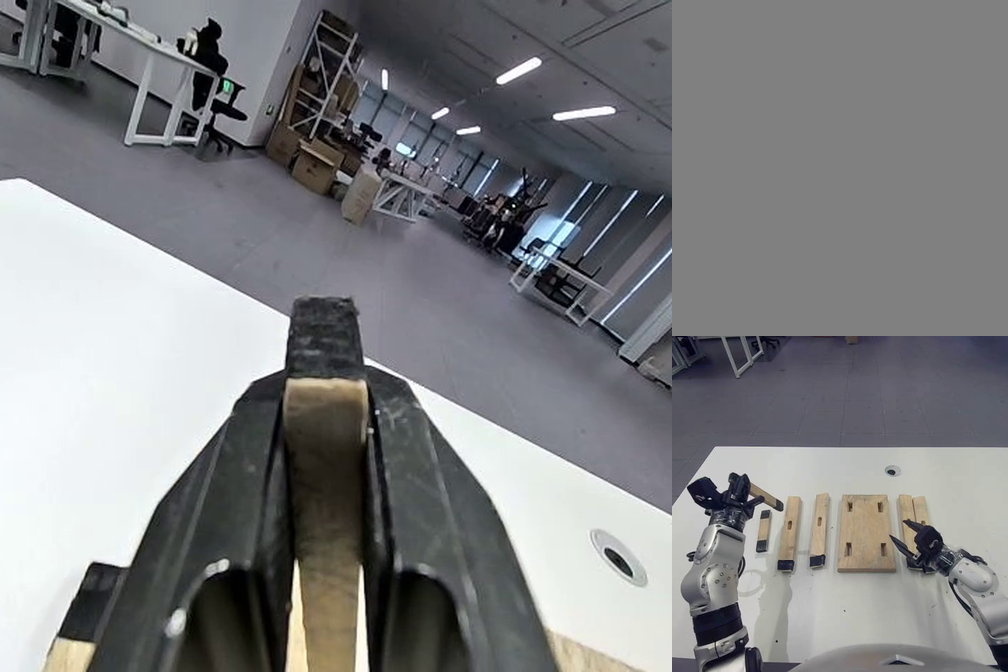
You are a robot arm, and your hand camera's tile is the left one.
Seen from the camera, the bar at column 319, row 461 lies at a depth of 6.8cm.
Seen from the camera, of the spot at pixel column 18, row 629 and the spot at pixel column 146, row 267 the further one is the spot at pixel column 146, row 267.
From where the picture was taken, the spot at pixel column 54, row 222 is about 41.2cm away.
